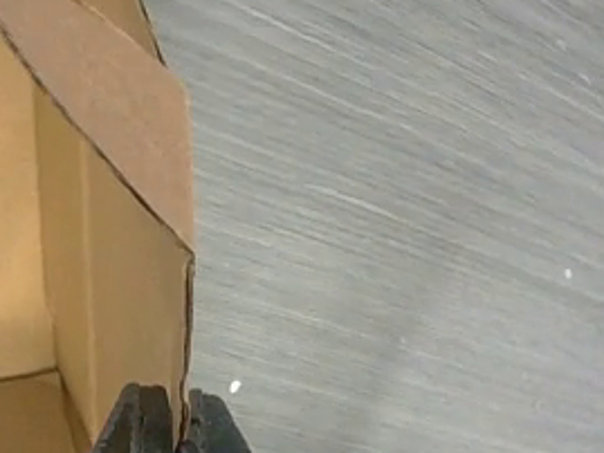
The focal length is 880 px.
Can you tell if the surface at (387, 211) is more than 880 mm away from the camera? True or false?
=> False
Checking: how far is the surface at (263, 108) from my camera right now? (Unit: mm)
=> 348 mm
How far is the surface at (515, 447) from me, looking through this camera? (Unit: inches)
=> 17.6 in
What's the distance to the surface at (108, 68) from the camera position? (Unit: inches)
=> 5.1 in
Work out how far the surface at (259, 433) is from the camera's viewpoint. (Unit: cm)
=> 38.2 cm
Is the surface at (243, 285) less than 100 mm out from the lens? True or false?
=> False
